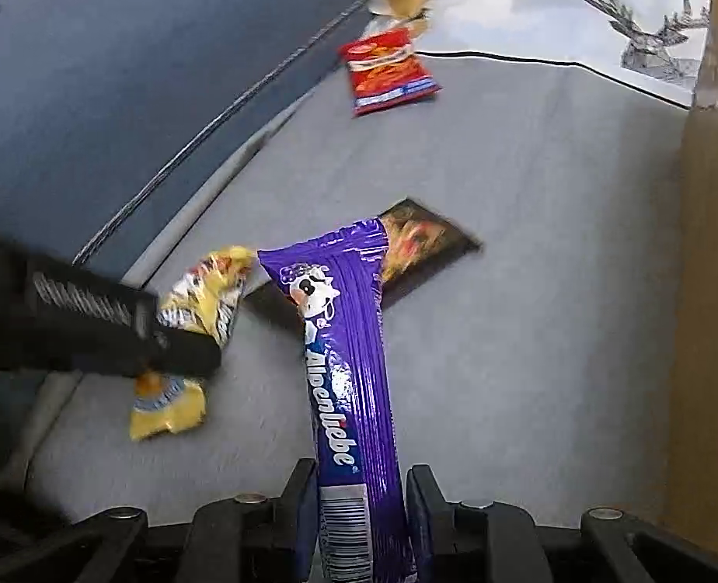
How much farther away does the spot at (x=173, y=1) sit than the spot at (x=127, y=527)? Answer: 233 mm.
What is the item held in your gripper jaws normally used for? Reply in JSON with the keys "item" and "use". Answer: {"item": "purple Alpenliebe candy pack", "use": "holding candy to be eaten as a sweet"}
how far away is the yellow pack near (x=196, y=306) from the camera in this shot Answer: 234 mm.
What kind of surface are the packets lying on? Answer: They are lying on a grey surface that looks like fabric.
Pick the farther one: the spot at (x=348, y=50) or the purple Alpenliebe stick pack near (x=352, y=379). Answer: The spot at (x=348, y=50).
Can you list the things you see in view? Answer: I see a purple Alpenliebe pack, a yellow packet, a red packet, a dark packet with a colourful print, a black gripper or arm part on the left, a grey surface, a dark cord and a brown panel on the right.
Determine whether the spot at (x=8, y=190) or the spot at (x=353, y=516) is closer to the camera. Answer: The spot at (x=353, y=516).
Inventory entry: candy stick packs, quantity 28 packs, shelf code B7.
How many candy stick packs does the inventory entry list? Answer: The entry lists 28 packs.
